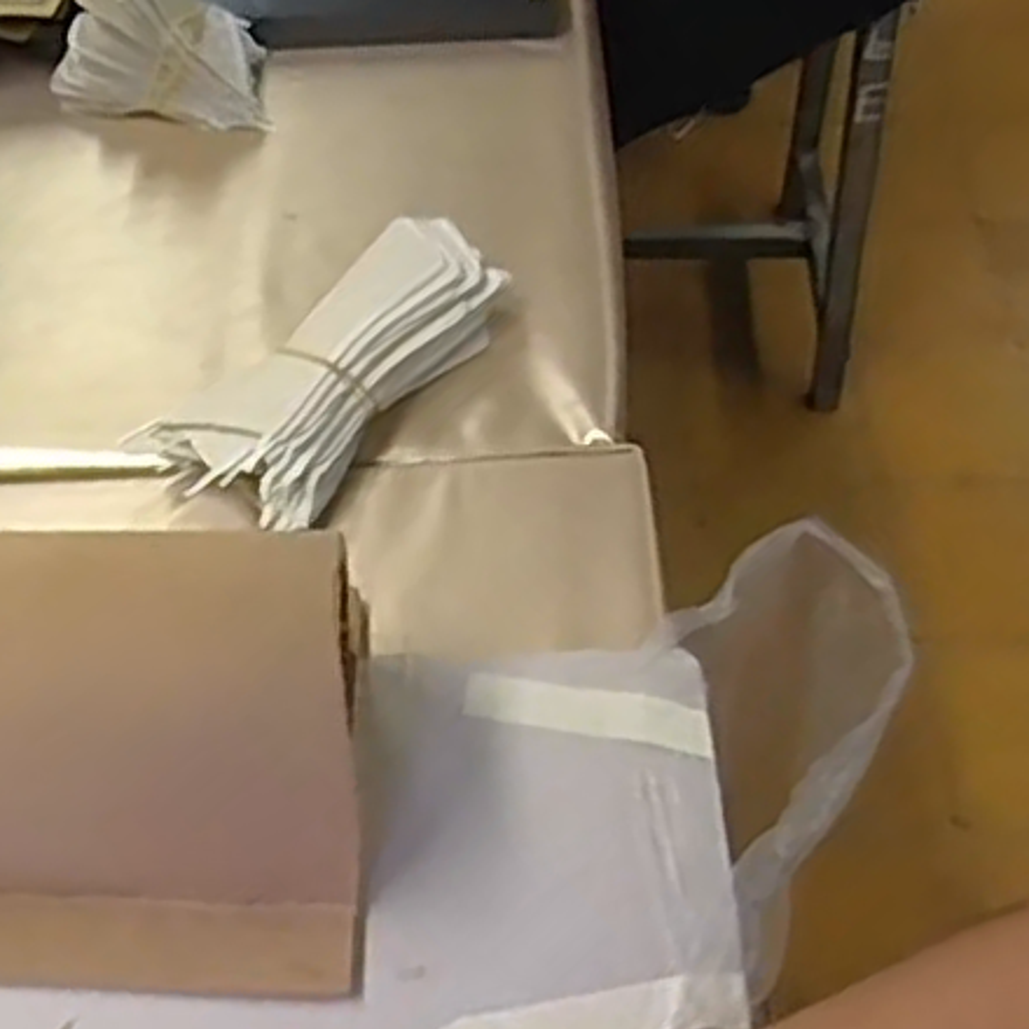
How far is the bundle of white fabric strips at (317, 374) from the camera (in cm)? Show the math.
Edge pixels: (182, 497), (482, 253)
Real size ≈ 18.0 cm
Size in the image = √((482 - 182)² + (497 - 253)²) = 387 px
Focal length ≈ 1330 px
Depth = focal length × real size / size in the image = 1330 × 18.0 / 387 = 61.9 cm
